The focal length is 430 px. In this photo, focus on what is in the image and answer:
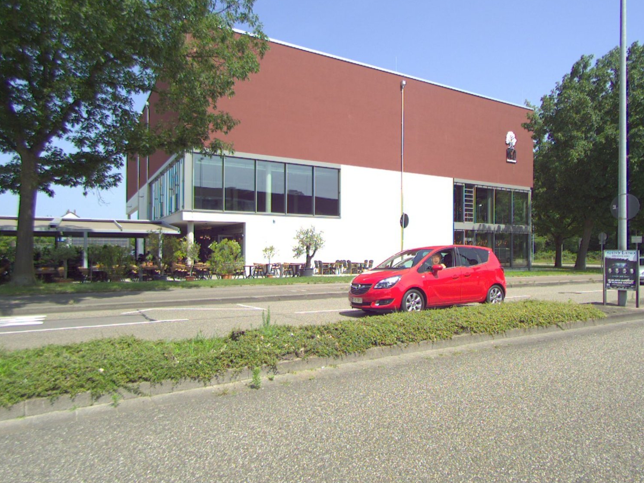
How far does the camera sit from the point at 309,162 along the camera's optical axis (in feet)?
92.5

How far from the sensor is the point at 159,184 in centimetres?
3082

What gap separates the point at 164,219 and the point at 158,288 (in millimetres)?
15008

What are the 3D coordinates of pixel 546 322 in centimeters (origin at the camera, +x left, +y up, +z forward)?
(-396, -136, 748)

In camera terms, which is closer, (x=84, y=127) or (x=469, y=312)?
(x=469, y=312)

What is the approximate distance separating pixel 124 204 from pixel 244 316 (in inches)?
2012

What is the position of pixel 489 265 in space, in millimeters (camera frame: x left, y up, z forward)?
(-4089, -572, 10402)

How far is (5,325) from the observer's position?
8.10 m

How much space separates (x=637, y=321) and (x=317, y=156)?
2233 centimetres

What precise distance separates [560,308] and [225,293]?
9666 millimetres

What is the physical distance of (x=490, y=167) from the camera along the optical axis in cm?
3692

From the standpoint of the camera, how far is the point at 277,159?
88.7 ft

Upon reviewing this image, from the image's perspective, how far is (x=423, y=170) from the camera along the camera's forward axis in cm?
3311

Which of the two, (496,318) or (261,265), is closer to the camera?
(496,318)

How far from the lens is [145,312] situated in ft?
32.1

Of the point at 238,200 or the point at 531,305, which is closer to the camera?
the point at 531,305

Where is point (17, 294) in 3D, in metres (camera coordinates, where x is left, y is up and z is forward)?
(9.17, -1.53, 12.79)

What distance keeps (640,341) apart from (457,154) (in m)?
30.3

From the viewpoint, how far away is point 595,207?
30.7 m

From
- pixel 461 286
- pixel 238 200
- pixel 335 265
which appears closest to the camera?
pixel 461 286

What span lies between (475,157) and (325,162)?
14892mm

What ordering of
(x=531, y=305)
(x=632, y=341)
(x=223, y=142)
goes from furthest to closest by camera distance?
(x=223, y=142) > (x=531, y=305) > (x=632, y=341)

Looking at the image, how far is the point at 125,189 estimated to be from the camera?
53.1 meters
